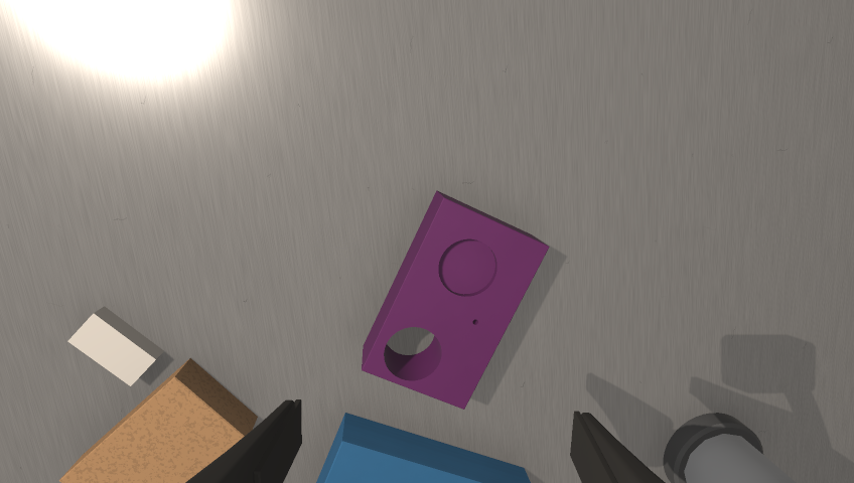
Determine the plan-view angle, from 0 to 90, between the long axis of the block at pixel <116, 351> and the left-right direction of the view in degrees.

45

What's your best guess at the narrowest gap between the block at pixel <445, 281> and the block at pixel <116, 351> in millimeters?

162

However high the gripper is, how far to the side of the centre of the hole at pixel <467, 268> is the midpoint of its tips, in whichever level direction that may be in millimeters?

59

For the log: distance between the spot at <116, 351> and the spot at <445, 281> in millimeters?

264

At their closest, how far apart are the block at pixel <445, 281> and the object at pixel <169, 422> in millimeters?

110

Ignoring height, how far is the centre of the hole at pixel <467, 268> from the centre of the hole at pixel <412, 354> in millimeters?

79

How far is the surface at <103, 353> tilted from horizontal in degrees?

0

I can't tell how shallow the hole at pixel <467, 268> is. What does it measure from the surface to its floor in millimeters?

6

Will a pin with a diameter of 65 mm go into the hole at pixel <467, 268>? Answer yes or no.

No

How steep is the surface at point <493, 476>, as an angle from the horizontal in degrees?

90

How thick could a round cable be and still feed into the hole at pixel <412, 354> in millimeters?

45

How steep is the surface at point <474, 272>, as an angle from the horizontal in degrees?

0

